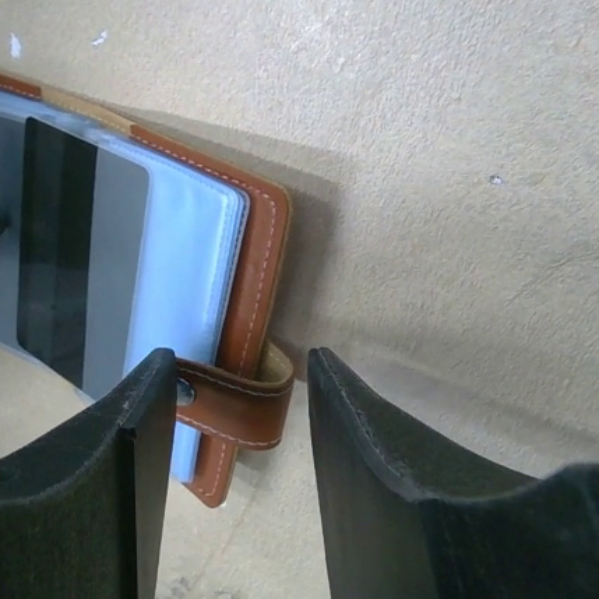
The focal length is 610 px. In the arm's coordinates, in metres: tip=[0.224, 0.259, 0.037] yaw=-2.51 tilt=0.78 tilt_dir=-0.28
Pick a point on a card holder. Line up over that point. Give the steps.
Card holder: pixel (242, 386)
Going straight down, the gripper lands at: (269, 340)
Error right in the image ~ -0.003 m
Error up in the image ~ -0.010 m
Image right, in the arm's axes = (cos(yaw), sin(yaw)) = (cos(-2.51), sin(-2.51)) = (-0.807, -0.590)
Image up, in the arm's axes = (-sin(yaw), cos(yaw)) = (0.590, -0.807)
Move = error right * image right + error up * image up = -0.003 * (-0.807, -0.590) + (-0.010) * (0.590, -0.807) = (-0.003, 0.010) m
Target = tip + move = (0.224, 0.259) + (-0.003, 0.010) = (0.221, 0.269) m
Distance to move = sqrt((-0.003)**2 + 0.010**2) = 0.010 m
Lined up to begin with (within 0.02 m)? 0.010 < 0.02, so yes
